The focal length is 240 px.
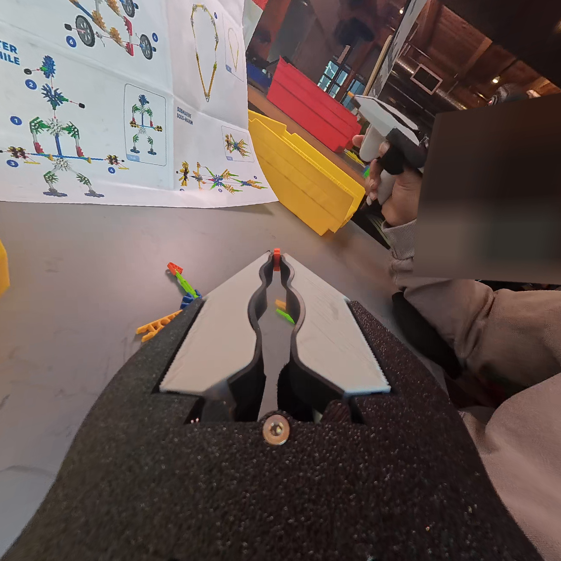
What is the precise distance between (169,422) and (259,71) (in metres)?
1.689

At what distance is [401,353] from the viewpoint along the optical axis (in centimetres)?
7.5

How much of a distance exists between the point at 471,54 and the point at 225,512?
6778 millimetres

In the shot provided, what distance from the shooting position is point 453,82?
15.908 ft

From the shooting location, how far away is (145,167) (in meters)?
0.290

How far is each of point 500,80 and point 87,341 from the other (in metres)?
6.787

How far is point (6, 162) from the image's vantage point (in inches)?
8.01

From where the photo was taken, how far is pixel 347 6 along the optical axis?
13.719 ft

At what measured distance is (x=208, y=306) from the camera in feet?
0.306

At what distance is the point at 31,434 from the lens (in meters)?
0.115

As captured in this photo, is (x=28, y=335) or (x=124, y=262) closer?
(x=28, y=335)

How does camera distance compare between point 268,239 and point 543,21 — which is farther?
point 543,21

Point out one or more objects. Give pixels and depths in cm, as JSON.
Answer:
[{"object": "small two-line grey caption", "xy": [184, 115], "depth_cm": 31.5}, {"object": "bold blue heading", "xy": [9, 54], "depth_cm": 18.2}]

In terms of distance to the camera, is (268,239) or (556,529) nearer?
(556,529)

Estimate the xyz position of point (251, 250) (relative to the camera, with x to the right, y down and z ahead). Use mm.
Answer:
(-41, -42, 328)

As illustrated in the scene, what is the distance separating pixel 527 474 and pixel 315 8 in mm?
6191

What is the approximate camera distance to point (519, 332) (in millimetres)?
347

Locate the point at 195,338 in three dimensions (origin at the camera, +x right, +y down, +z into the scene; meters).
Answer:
(-0.028, 0.020, 0.079)
